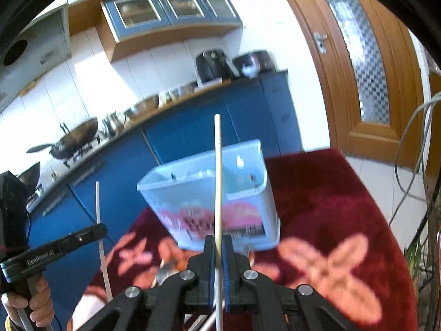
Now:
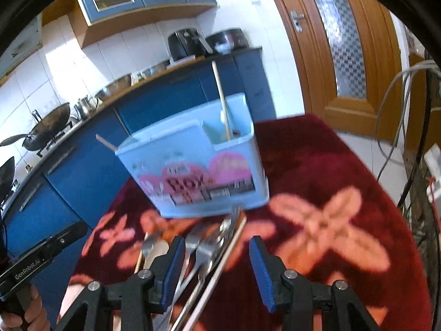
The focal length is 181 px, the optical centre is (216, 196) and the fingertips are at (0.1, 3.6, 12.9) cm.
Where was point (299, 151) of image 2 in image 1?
[315, 191]
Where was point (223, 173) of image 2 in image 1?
[236, 219]
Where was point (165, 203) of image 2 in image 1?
[182, 236]
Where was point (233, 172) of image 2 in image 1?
[245, 219]
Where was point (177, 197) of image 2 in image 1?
[193, 234]
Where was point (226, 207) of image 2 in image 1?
[238, 246]
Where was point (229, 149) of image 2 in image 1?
[242, 199]
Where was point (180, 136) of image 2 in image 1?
[196, 184]
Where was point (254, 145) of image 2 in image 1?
[266, 196]
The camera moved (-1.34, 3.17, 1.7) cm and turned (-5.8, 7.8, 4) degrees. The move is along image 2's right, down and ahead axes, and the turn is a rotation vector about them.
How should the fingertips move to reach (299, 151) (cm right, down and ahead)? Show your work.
Match in image 1: (315, 191)
Lens distortion: too large to triangulate
Estimated depth ≈ 29.8 cm
Right of the camera ≈ 15.1 cm
Down from the camera ≈ -8.2 cm
Offset = (right, down, depth) - fingertips = (15.1, -8.2, 29.8) - (0.1, 3.6, 12.9) = (15.0, -11.8, 16.9) cm
Between the fingers? no
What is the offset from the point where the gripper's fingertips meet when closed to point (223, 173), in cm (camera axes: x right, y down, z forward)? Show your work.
Match in image 1: (236, 219)
Lens distortion: small
Corrected for the turn = (236, 219) rotated by (5.8, -7.8, -4) degrees = (212, 200)
Disparity in y = 200 - 173 = 27 px
Pixels from centre = 200 - 196 = 4 px
Depth = (focal length * move down - pixels from centre * move ahead) / disparity = (181 * 3.17 - 4 * 1.7) / 27 = (573.77 - 6.8) / 27 = 566.97 / 27 = 21.0 cm
Right of the camera = (x - centre x) * depth / focal length = (223 - 216) * 21.0 / 181 = 0.8 cm
Down from the camera = (y - centre y) * depth / focal length = (173 - 196) * 21.0 / 181 = -2.7 cm
Offset = (right, down, depth) - fingertips = (0.8, -2.7, 21.0) - (0.1, 3.6, 12.9) = (0.7, -6.3, 8.1) cm
Between the fingers? no
